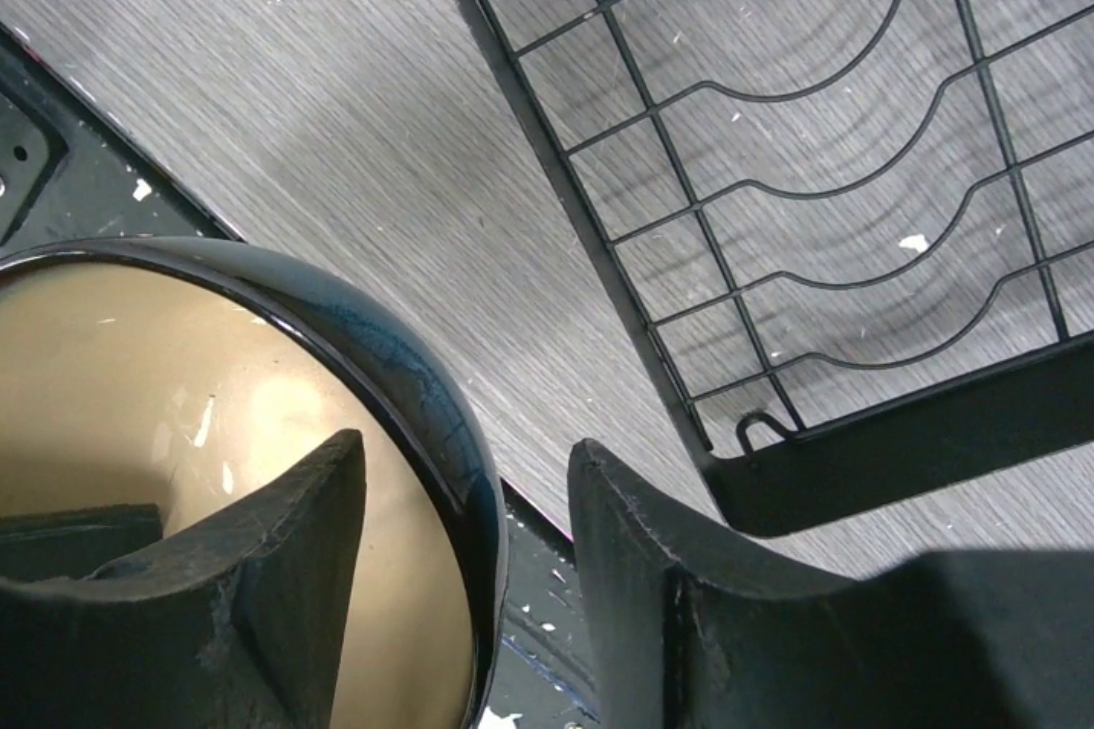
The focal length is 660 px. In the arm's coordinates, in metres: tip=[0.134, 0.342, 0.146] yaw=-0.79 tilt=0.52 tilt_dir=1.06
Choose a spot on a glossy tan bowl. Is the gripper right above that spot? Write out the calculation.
Glossy tan bowl: pixel (136, 370)
Where the gripper would land: (519, 294)
Offset right in the image ≈ -0.072 m
Offset up in the image ≈ 0.018 m (measured in the arm's xy plane; from this camera angle, the point appears below the landing spot)
Image right, in the arm's axes = (cos(yaw), sin(yaw)) = (cos(-0.79), sin(-0.79)) = (0.704, -0.710)
Image up, in the arm's axes = (-sin(yaw), cos(yaw)) = (0.710, 0.704)
Move = offset right × image right + offset up × image up = -0.072 × (0.704, -0.710) + 0.018 × (0.710, 0.704) = (-0.038, 0.064) m
Goal = tip + move = (0.134, 0.342) + (-0.038, 0.064) = (0.096, 0.406) m
Distance to move = √((-0.038)² + 0.064²) = 0.074 m
Lined up (within 0.02 m)? 0.074 ≥ 0.02, so no
